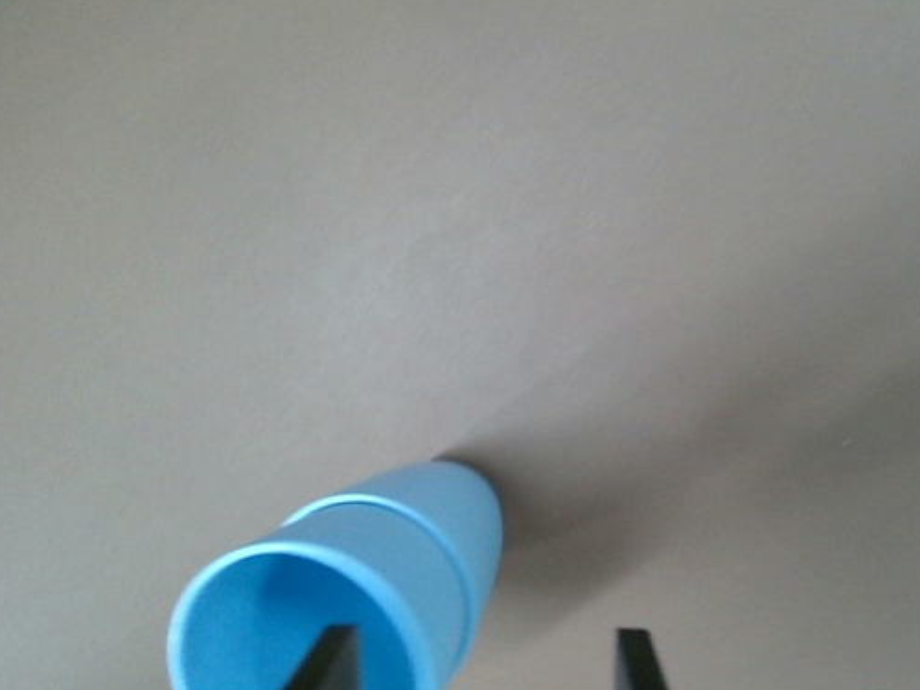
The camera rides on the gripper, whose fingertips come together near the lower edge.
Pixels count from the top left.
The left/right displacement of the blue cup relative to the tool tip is 0.03 m to the left.
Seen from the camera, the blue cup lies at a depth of 0.20 m.
